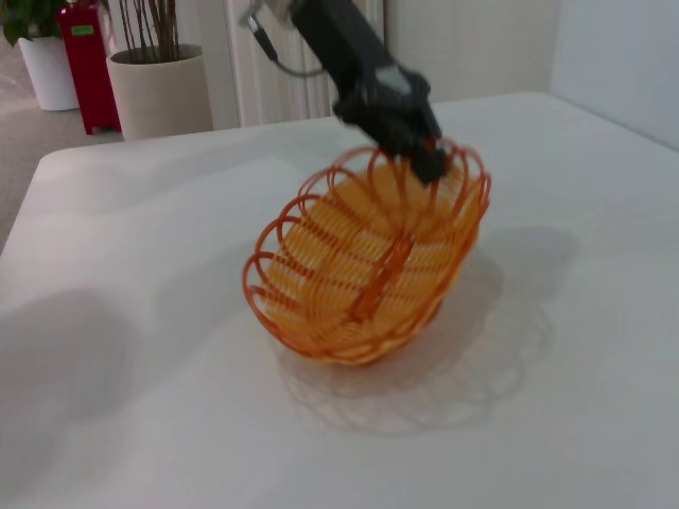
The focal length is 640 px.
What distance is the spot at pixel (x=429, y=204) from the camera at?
0.404m
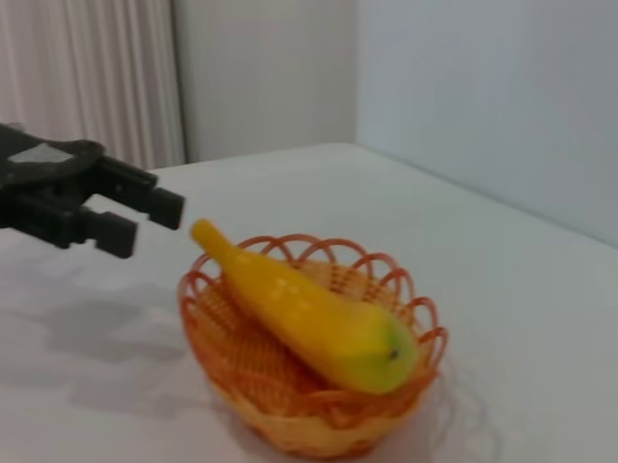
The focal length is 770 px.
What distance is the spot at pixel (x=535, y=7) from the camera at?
0.590m
